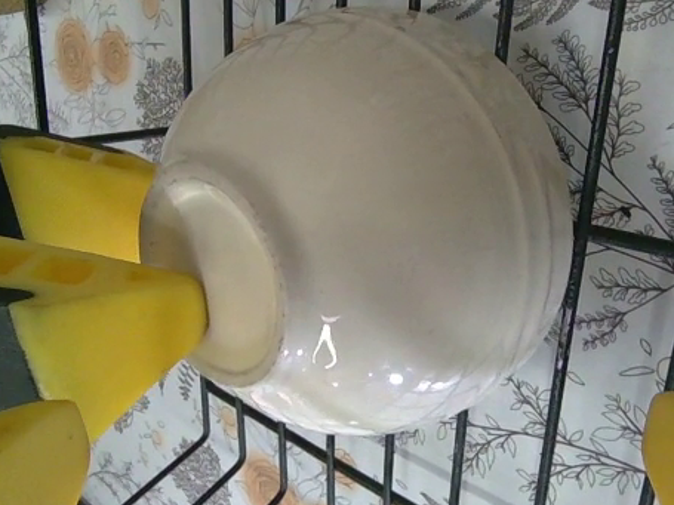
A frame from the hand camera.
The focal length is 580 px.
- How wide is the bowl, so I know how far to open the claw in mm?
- approx. 85 millimeters
